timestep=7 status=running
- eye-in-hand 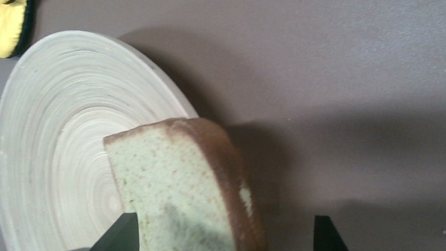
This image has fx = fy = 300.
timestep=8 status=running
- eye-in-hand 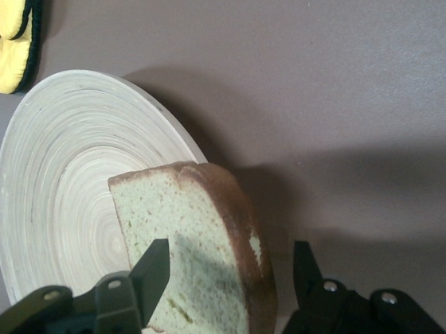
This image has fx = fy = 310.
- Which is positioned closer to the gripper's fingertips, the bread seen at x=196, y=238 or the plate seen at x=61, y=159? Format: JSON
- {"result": "bread"}
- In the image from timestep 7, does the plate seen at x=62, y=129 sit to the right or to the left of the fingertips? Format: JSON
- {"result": "left"}
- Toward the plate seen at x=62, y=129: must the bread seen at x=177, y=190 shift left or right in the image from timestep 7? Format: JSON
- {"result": "left"}
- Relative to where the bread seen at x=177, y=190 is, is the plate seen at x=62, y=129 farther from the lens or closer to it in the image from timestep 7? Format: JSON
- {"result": "farther"}
